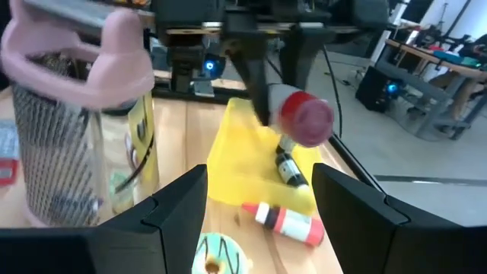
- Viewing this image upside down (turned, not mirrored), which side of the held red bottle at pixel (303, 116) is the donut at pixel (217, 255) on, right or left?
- right
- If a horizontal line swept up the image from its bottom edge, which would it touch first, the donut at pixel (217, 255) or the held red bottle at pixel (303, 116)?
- the donut
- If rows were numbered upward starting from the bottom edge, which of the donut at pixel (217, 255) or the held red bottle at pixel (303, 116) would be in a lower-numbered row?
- the donut
